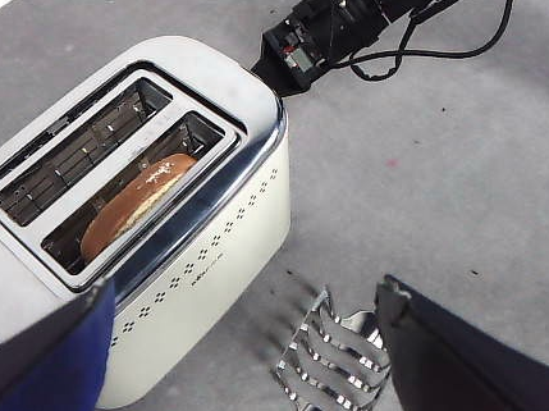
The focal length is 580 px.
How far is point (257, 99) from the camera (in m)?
0.417
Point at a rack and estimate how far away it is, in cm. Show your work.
Location: (330, 375)
Endpoints: (284, 346), (381, 392)
Apparent span = sqrt((381 - 284)^2 + (392 - 346)^2) = 107 px
Physical span ≈ 8.7 cm
Distance = focal length * physical span / apparent span = 580 * 8.7 / 107 = 47.2 cm
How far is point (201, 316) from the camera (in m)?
0.461
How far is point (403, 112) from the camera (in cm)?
62.7
